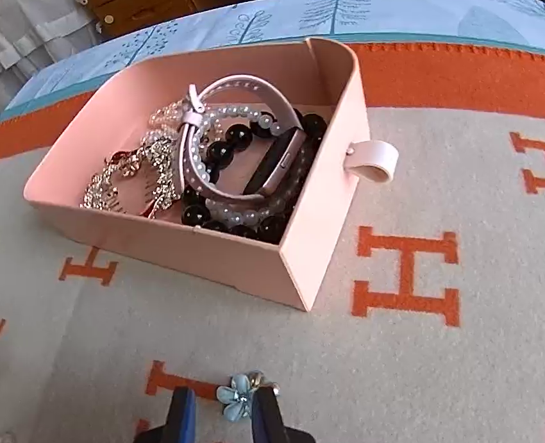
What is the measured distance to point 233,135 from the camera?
217 mm

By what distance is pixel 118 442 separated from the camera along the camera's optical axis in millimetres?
143

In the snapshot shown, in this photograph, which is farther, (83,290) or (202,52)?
(202,52)

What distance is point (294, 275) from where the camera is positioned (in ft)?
0.44

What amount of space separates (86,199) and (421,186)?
0.627 feet

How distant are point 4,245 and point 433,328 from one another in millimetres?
296

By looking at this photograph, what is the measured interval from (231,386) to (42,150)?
0.30m

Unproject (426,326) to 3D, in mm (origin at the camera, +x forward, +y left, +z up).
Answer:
(143, -62, -39)

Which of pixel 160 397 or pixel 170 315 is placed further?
pixel 170 315

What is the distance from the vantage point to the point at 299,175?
0.609 ft

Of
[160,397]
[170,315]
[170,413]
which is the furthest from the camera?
[170,315]

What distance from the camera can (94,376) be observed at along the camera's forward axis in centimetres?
16.6

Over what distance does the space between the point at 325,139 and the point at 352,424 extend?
105 millimetres

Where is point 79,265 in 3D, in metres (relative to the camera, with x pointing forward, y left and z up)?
(0.213, 0.114, -0.024)

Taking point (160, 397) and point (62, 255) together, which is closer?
point (160, 397)

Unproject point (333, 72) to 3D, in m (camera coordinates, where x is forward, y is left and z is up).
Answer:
(0.204, -0.034, 0.083)

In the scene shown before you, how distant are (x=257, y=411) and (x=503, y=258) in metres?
0.12

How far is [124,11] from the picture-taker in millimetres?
1045

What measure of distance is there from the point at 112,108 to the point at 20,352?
175 mm

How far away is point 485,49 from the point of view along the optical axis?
23.5cm

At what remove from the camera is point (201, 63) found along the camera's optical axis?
234mm

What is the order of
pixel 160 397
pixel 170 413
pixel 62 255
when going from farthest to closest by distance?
pixel 62 255
pixel 160 397
pixel 170 413

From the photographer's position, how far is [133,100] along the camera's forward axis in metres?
0.26
